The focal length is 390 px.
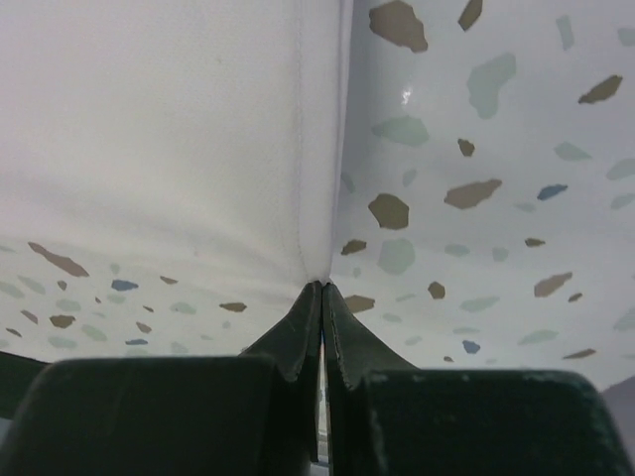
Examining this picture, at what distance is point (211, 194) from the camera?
16.7 centimetres

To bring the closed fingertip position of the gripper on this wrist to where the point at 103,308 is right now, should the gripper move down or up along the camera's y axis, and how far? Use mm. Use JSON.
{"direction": "down", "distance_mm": 21}

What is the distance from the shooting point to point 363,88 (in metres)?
0.135

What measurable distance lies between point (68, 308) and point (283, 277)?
0.463 feet

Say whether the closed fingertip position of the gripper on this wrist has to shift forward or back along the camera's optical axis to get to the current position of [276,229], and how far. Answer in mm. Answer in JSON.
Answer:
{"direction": "forward", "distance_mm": 25}

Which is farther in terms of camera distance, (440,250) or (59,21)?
(440,250)

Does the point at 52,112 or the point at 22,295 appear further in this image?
the point at 22,295

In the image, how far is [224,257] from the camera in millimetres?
191

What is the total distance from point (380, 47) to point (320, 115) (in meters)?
0.030

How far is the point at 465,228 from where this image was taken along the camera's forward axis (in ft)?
0.570

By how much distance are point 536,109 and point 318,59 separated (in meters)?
0.078

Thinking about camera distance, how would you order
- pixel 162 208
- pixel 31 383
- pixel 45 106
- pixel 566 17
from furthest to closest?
pixel 31 383 > pixel 162 208 > pixel 45 106 > pixel 566 17

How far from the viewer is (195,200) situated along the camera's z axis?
17.0 centimetres

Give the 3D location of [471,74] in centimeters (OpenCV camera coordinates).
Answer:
(4.9, -5.7, 12.9)

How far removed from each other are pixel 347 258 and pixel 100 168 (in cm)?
11.6

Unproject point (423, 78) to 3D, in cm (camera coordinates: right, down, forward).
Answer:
(3.3, -5.6, 13.1)

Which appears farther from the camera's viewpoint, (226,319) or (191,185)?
(226,319)

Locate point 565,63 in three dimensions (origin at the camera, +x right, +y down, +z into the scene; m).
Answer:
(0.078, -0.058, 0.125)

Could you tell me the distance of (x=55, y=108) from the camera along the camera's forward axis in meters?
0.145

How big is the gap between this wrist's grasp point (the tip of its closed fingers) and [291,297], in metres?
0.065

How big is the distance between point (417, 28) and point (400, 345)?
176mm

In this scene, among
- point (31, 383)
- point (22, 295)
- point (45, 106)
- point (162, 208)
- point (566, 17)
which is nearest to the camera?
point (566, 17)

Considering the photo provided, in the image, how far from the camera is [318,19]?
0.120 meters

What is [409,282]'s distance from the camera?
0.200 m

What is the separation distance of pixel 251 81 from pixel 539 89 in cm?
9.8

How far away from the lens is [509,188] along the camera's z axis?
0.158 metres

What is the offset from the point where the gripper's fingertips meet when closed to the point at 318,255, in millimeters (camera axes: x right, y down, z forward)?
(-2, -13, 33)
